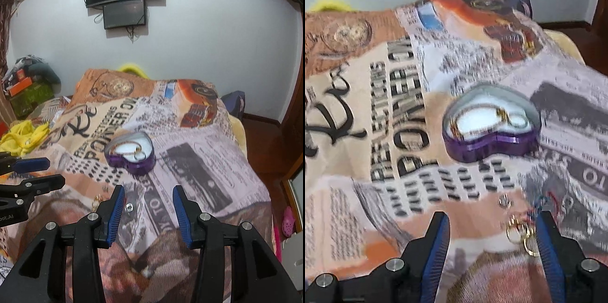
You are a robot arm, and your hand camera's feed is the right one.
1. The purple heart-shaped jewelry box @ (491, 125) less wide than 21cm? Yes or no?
Yes
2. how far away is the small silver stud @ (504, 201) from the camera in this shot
21.6cm
